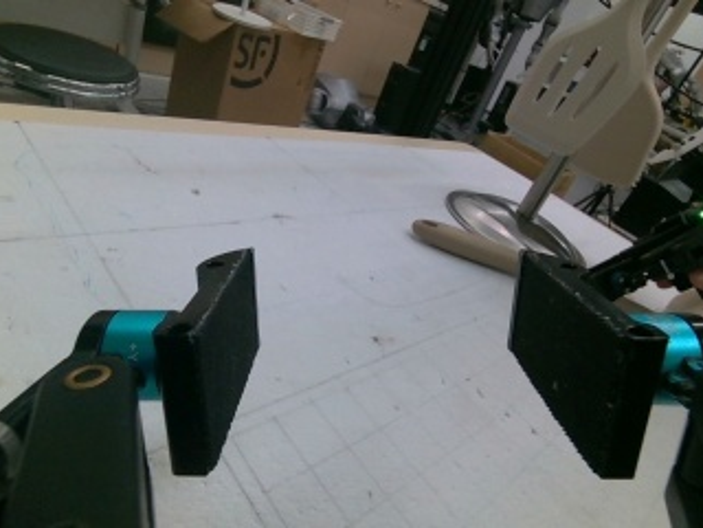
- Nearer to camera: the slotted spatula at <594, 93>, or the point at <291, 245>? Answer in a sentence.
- In the depth comparison of the slotted spatula at <594, 93> and the point at <291, 245>, the closer one is the point at <291, 245>.
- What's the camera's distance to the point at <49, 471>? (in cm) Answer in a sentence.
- In camera coordinates, the point at <49, 471> has a depth of 4.9 cm.
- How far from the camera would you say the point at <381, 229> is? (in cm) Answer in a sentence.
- From the viewpoint of this photo, the point at <381, 229> is 36.7 cm away.
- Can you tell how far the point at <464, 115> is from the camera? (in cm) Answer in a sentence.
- The distance from the camera to the point at <464, 115> is 360.3 cm.
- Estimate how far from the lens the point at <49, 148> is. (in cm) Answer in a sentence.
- In this image, the depth of the point at <49, 148> is roughly 28.8 cm.
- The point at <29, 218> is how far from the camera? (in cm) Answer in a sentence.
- Along the camera's viewing axis, the point at <29, 218> is 22.9 cm out.
